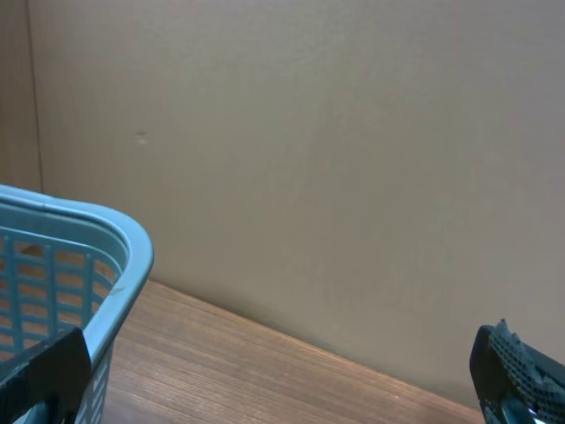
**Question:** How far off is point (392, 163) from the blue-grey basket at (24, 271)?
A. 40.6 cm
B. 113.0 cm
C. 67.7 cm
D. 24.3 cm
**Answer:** A

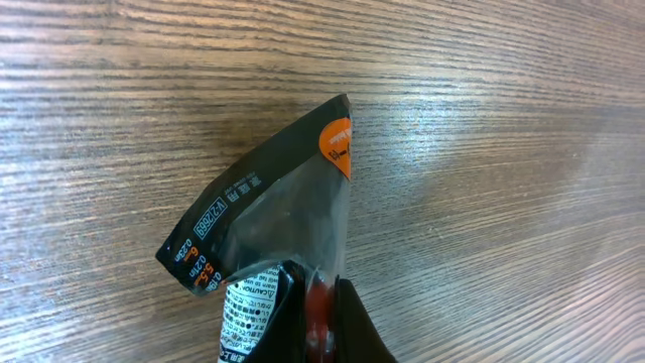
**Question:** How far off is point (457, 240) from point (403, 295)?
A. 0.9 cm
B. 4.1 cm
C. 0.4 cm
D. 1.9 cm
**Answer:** B

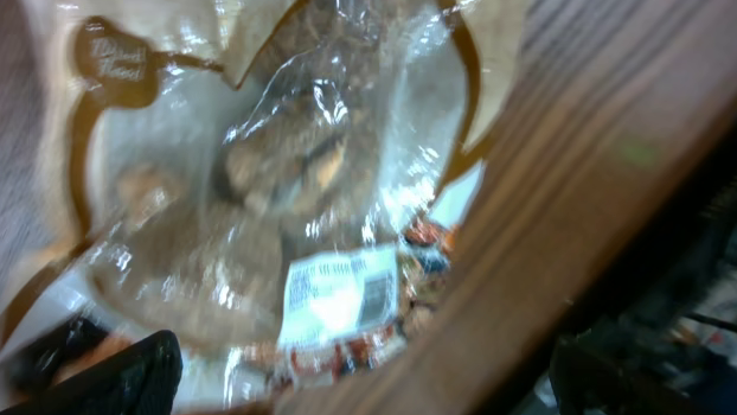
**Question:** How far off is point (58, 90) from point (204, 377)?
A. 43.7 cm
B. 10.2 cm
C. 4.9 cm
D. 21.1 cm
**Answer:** B

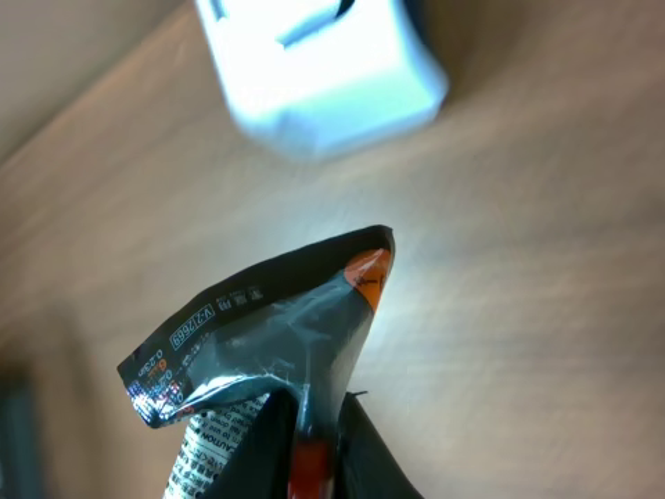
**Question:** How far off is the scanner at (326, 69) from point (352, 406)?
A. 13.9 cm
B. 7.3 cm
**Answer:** A

